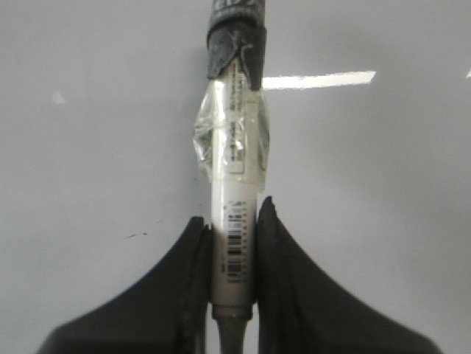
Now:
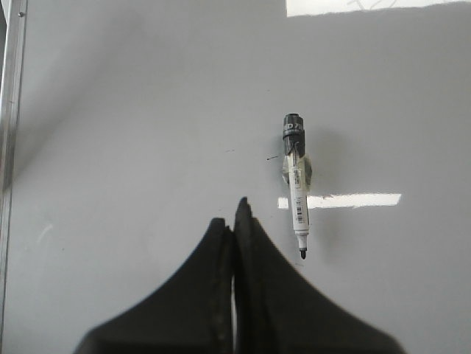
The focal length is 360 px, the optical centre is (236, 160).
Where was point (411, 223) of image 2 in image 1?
out of view
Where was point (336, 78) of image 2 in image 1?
[383, 76]
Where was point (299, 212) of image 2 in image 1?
out of view
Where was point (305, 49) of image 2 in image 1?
out of view
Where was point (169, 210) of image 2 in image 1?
out of view
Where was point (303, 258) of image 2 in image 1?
out of view
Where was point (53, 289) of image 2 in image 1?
out of view
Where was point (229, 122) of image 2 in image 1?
[137, 179]
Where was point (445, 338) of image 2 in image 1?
out of view
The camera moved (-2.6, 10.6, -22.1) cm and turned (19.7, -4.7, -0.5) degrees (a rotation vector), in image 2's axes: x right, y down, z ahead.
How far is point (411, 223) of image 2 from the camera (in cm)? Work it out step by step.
In image 1: out of view, so can't triangulate
Depth by eye: about 34.9 cm
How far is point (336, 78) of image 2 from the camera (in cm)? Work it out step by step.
In image 1: (383, 76)
Lens distortion: small
With the camera's turn undone = (383, 76) rotated by (-19.7, 4.7, 0.5) degrees = (416, 202)
Disparity in y = 202 - 78 = 124 px
Pixels from centre = 202 - 160 = 42 px
Depth = (focal length * move down - pixels from centre * move ahead) / disparity = (360 * 10.6 - 42 * (-22.1)) / 124 = (3816 - (-928.2)) / 124 = 4744.2 / 124 = 38.3 cm
